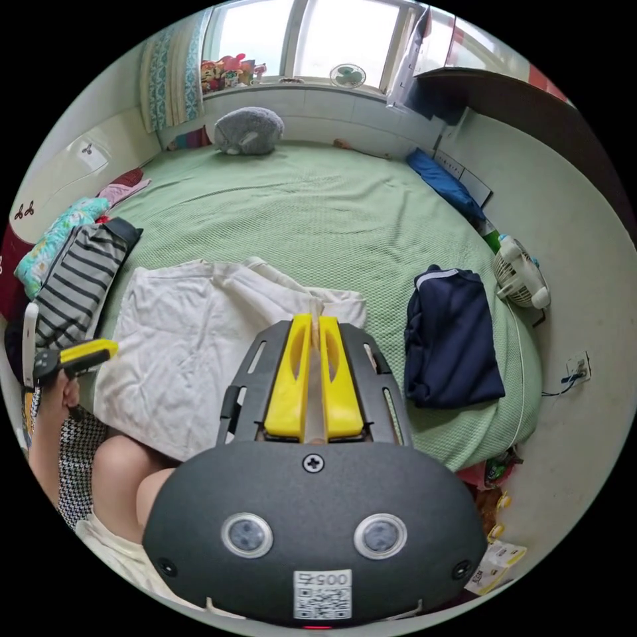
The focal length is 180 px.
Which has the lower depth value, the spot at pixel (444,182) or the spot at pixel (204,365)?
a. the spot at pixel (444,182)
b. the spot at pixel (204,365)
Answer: b.
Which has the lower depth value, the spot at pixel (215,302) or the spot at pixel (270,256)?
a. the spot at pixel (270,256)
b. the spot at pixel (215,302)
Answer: b.
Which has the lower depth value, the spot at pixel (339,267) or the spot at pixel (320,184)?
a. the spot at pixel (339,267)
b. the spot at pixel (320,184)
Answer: a.
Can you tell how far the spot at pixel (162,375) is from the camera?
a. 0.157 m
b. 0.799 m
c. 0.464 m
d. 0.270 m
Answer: d.
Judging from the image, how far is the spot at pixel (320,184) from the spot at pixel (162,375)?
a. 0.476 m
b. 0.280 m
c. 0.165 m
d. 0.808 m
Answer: d.
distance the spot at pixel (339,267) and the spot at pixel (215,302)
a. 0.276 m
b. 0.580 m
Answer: a.
